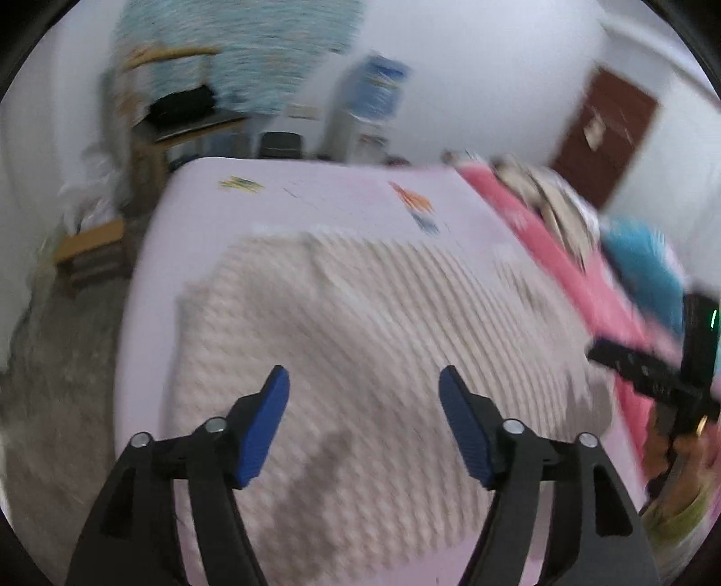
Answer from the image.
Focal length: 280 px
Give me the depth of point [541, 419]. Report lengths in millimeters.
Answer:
166
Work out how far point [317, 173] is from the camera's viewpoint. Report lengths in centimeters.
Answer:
43.5
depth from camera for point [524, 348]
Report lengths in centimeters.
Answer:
19.7
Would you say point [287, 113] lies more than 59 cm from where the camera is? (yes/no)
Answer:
yes
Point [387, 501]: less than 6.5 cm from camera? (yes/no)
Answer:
no
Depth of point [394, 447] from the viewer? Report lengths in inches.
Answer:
5.7
